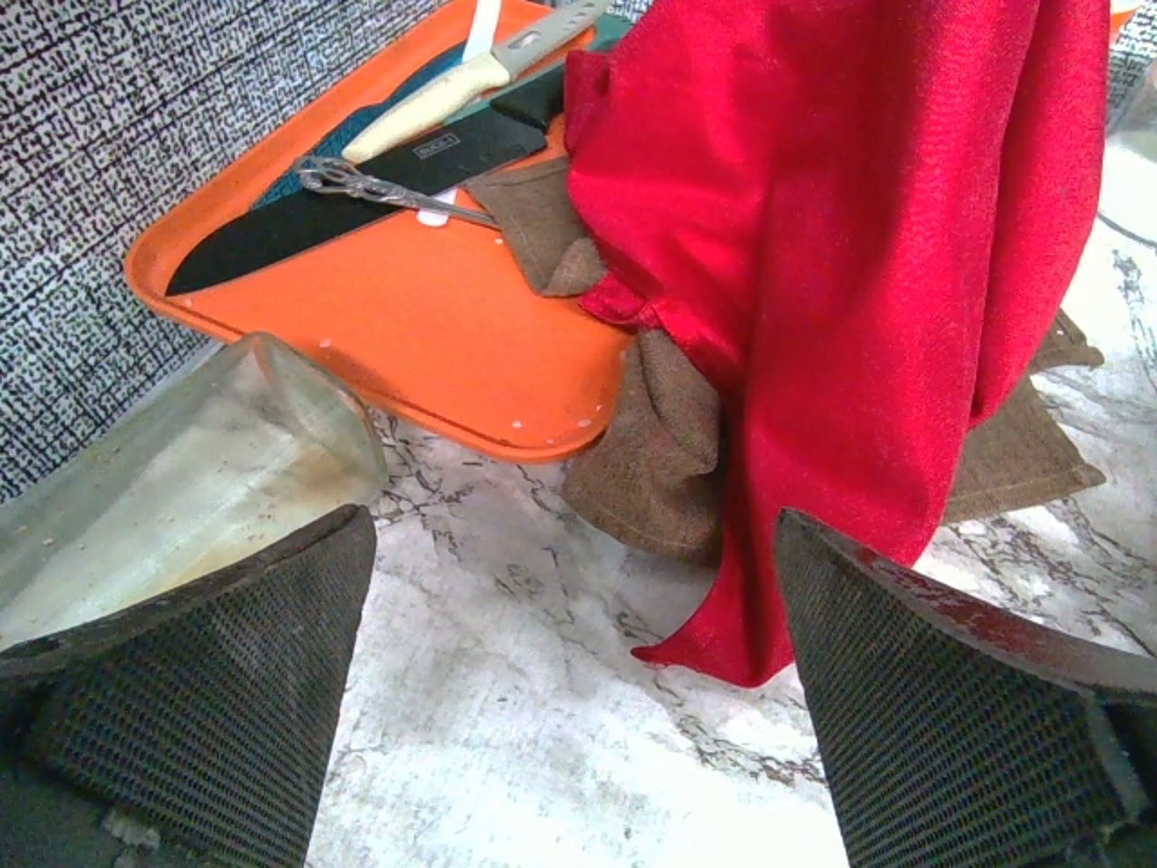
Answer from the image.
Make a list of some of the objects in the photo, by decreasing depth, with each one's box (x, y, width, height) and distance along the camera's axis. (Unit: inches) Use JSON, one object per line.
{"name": "beige handled knife", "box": [342, 0, 271, 165], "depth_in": 14.5}
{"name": "black knife sheath", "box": [166, 63, 396, 234], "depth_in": 14.3}
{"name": "orange tray", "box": [127, 0, 502, 463], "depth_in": 11.2}
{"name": "clear plastic container", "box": [0, 335, 387, 316], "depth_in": 9.7}
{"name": "brown cloth", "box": [466, 157, 639, 405], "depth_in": 8.8}
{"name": "red cloth", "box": [566, 0, 542, 685], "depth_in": 7.4}

